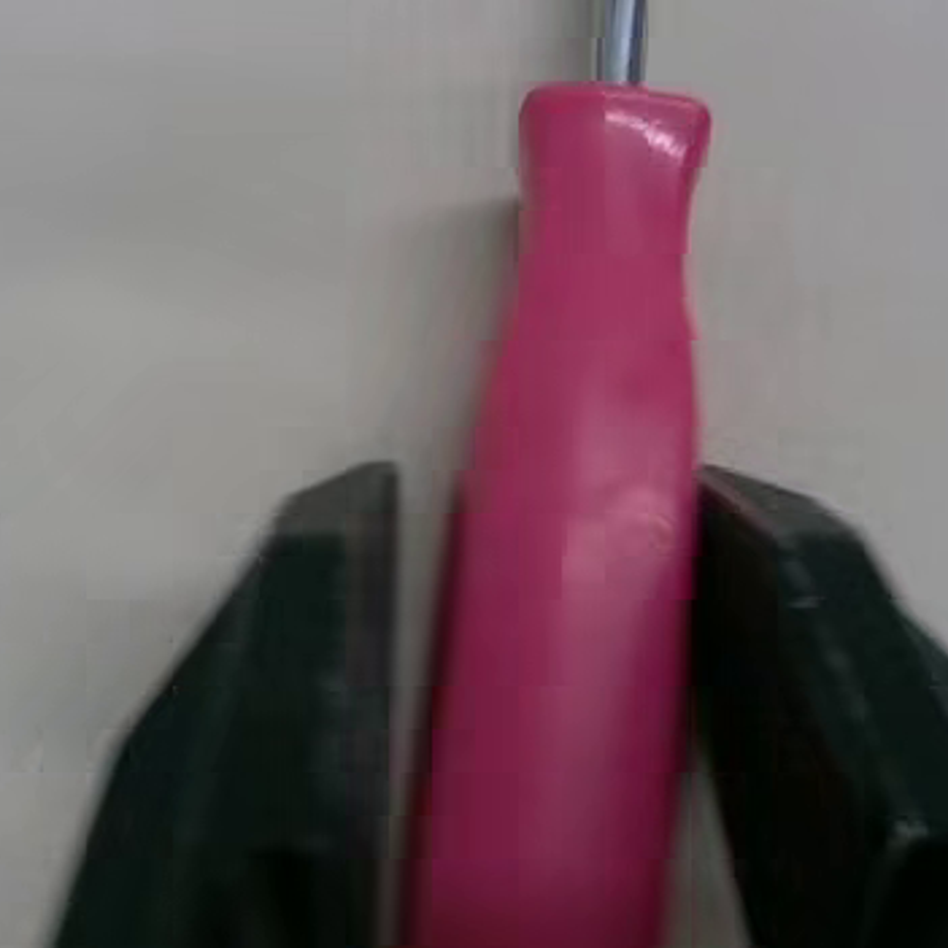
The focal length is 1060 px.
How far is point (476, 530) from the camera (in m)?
0.087
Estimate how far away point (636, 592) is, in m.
0.082
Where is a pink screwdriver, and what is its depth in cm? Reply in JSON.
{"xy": [571, 633], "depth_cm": 8.0}
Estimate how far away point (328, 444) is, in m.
0.101
